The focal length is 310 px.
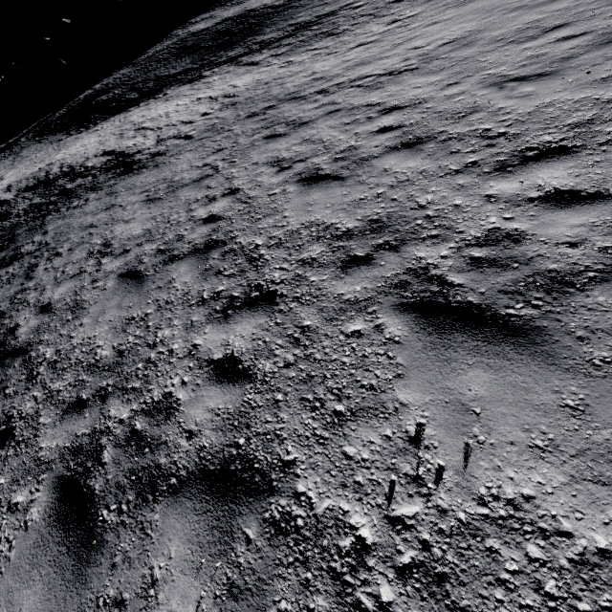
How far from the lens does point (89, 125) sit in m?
27.9

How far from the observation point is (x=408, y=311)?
307 cm

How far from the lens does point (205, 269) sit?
515 cm

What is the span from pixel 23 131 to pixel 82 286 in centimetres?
4740

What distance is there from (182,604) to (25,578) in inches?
69.4

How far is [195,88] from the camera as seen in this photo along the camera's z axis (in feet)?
73.8

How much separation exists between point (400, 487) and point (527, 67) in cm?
795

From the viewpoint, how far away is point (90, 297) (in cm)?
609

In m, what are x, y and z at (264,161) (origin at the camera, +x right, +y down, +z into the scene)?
(-1.05, -3.67, 7.76)

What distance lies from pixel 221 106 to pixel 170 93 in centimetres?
1263

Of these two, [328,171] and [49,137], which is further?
[49,137]

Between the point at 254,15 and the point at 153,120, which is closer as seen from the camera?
the point at 153,120

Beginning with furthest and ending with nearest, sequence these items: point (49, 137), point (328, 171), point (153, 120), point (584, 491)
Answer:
point (49, 137), point (153, 120), point (328, 171), point (584, 491)

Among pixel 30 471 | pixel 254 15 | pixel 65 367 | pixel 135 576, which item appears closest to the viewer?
pixel 135 576

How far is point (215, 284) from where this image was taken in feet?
15.5

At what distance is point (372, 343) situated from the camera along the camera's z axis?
9.75ft

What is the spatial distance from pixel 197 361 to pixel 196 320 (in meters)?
0.76

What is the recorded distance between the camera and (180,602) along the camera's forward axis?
7.10ft

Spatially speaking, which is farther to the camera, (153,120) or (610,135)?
(153,120)

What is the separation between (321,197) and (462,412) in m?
4.14

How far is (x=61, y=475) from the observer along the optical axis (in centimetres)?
335

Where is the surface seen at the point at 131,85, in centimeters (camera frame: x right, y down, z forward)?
(-1800, -2273, 3156)

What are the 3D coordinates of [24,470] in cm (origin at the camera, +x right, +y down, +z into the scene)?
(-333, 195, 362)
